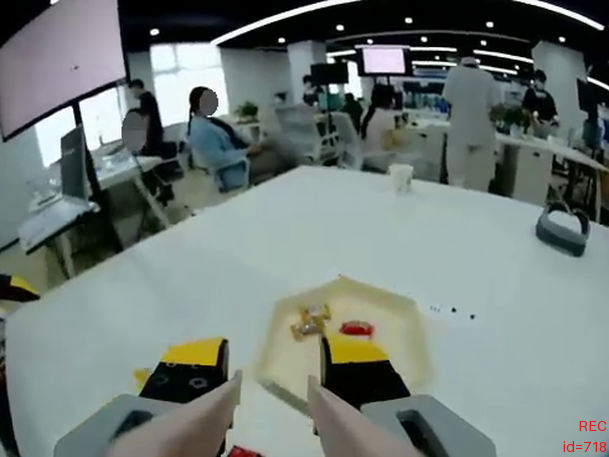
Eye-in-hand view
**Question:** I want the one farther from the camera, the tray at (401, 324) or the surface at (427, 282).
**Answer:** The surface at (427, 282), it's more distant.

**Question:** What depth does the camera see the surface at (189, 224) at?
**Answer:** Roughly 671 millimeters.

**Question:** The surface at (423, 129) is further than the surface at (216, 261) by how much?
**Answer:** Roughly 1679 millimeters farther from the camera.

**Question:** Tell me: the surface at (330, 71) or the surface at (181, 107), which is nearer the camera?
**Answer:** The surface at (330, 71), I think.

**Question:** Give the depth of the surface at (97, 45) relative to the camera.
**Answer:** 373 millimeters or so.

